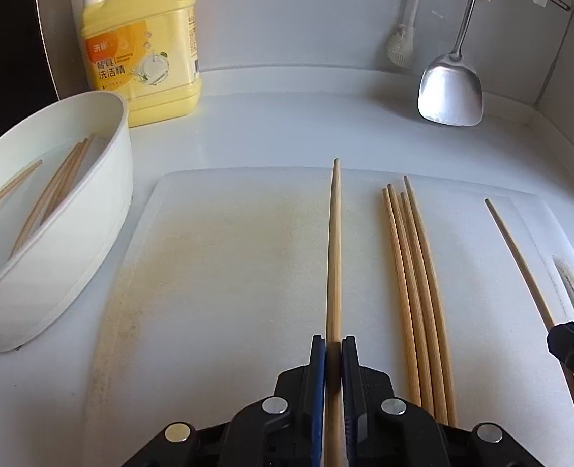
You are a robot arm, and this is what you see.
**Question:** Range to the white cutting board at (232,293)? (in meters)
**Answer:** 0.188

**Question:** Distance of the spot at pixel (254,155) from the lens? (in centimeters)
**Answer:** 30.1

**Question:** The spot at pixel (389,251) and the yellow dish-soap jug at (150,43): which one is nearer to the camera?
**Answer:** spot at pixel (389,251)

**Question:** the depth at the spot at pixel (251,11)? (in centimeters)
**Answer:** 33.4

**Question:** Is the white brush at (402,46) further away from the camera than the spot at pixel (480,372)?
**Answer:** yes

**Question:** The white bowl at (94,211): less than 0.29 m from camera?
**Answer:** yes

